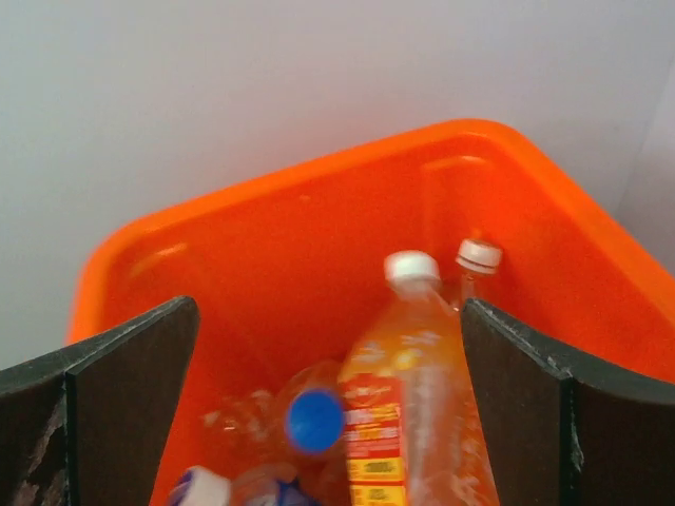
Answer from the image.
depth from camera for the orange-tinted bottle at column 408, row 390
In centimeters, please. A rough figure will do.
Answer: 25
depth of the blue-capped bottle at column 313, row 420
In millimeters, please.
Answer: 247
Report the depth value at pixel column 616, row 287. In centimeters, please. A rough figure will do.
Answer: 23
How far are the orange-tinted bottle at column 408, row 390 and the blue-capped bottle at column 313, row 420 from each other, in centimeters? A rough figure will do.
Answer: 5
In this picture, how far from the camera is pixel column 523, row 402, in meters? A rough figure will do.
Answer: 0.10
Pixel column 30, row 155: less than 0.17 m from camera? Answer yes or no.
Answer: No.
